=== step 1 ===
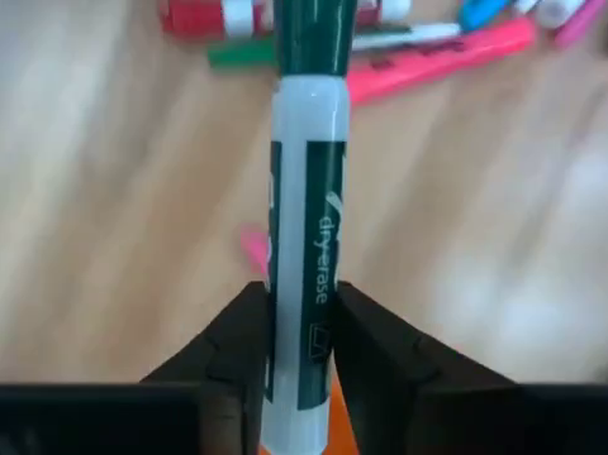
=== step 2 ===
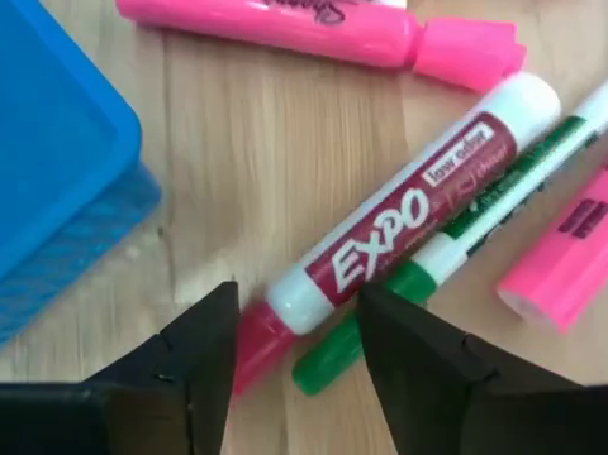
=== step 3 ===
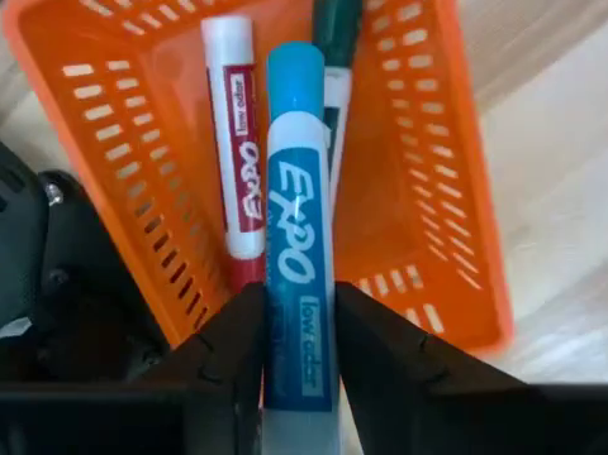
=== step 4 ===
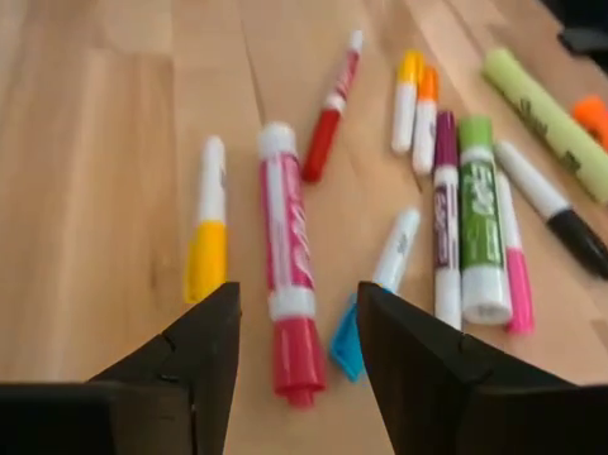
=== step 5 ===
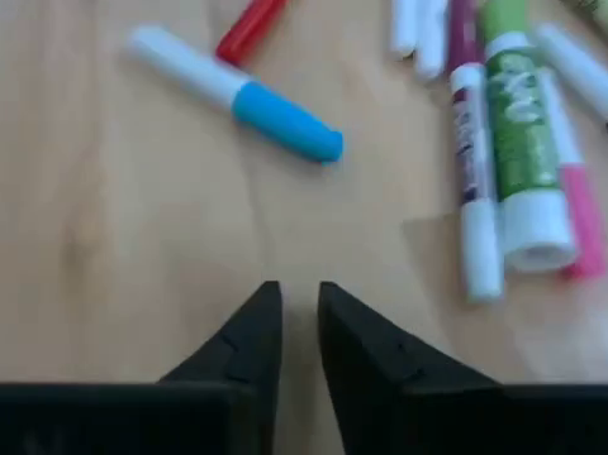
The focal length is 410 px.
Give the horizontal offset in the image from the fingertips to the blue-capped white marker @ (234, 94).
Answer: Left by 0.020 metres
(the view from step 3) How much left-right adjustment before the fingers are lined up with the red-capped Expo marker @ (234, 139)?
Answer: Left by 0.022 metres
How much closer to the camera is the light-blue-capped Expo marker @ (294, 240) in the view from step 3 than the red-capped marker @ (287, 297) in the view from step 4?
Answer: 0.048 metres
